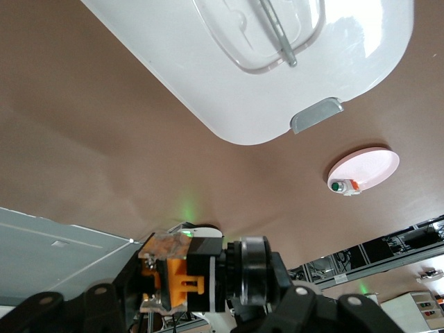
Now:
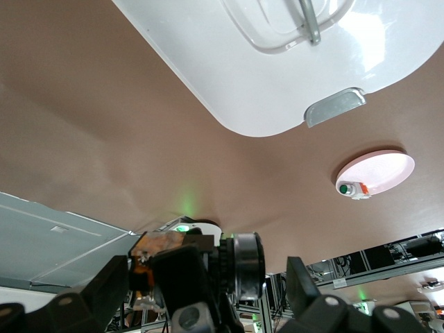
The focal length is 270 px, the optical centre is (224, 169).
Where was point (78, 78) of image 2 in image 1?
[81, 99]
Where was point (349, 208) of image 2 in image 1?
[343, 204]
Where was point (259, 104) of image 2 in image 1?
[249, 116]
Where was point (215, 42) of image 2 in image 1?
[207, 67]
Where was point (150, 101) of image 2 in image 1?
[149, 116]
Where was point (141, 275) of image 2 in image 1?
moved
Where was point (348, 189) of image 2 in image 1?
[340, 186]
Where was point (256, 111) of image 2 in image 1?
[247, 123]
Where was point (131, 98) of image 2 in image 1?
[131, 115]
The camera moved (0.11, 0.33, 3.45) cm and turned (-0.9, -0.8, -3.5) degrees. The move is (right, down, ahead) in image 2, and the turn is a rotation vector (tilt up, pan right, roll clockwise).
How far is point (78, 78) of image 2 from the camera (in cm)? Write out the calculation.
Match in image 1: (81, 99)
Lens distortion: small
Without the rotation = (81, 99) rotated by (0.9, 0.8, 3.5) degrees = (90, 86)
Parallax in x = 90 - 78 = 12 px
Pixels from centre = 90 - 224 = -134 px
Depth = (focal length × move right - pixels from centre × move ahead) / parallax = (270 × 0.11 - (-134) × 3.45) / 12 = (29.7 - (-462.3)) / 12 = 492 / 12 = 41.0 cm
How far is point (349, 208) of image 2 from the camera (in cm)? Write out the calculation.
Match in image 1: (343, 204)
Lens distortion: small
Without the rotation = (343, 204) rotated by (0.9, 0.8, 3.5) degrees = (345, 207)
Parallax in x = 345 - 349 = -4 px, too small to triangulate
Depth ≈ 83.9 cm
